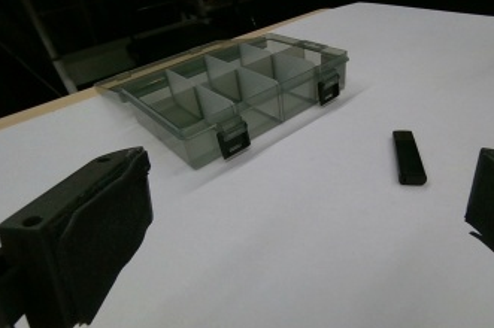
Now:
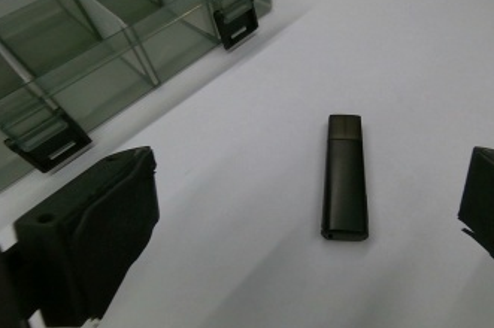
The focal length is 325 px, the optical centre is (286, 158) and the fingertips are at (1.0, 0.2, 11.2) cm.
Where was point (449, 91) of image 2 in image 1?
[463, 123]
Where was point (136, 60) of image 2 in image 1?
[276, 104]
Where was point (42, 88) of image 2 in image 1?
[237, 110]
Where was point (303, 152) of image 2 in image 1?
[379, 150]
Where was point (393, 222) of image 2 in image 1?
[440, 177]
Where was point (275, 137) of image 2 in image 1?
[360, 144]
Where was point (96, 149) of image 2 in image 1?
[251, 151]
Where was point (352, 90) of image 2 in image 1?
[403, 123]
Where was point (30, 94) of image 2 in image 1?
[232, 111]
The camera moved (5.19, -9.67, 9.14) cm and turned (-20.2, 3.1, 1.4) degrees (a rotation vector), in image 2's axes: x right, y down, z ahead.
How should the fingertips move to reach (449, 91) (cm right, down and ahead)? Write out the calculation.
Match in image 1: (463, 123)
Lens distortion: small
Without the rotation = (463, 123) rotated by (20.2, -3.1, -1.4) degrees = (456, -5)
Shift in y = -5 - 91 = -96 px
Pixels from centre = -5 - 158 = -163 px
Depth = (focal length · move down - pixels from centre · move ahead) / shift = (325 · (-9.67) - (-163) · 9.14) / (-96) = (-3142.75 - (-1489.82)) / (-96) = -1652.93 / (-96) = 17.2 cm
Right of the camera = (x - centre x) · depth / focal length = (449 - 286) · 17.2 / 325 = 8.6 cm
Down from the camera = (y - centre y) · depth / focal length = (91 - 158) · 17.2 / 325 = -3.5 cm
Offset = (right, down, depth) - fingertips = (8.6, -3.5, 17.2) - (1.0, 0.2, 11.2) = (7.6, -3.7, 6.0) cm
Is that point where the fingertips would close? no
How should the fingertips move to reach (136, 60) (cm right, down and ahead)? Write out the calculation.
Match in image 1: (276, 104)
Lens distortion: small
Without the rotation = (276, 104) rotated by (20.2, -3.1, -1.4) degrees = (253, -27)
Shift in x = 253 - 136 = 117 px
Pixels from centre = 253 - 286 = -33 px
Depth = (focal length · move right - pixels from centre · move ahead) / shift = (325 · 5.19 - (-33) · 9.14) / 117 = (1686.75 - (-301.62)) / 117 = 1988.37 / 117 = 17.0 cm
Right of the camera = (x - centre x) · depth / focal length = (136 - 286) · 17.0 / 325 = -7.8 cm
Down from the camera = (y - centre y) · depth / focal length = (60 - 158) · 17.0 / 325 = -5.1 cm
Offset = (right, down, depth) - fingertips = (-7.8, -5.1, 17.0) - (1.0, 0.2, 11.2) = (-8.8, -5.3, 5.8) cm
Is that point where the fingertips would close? no
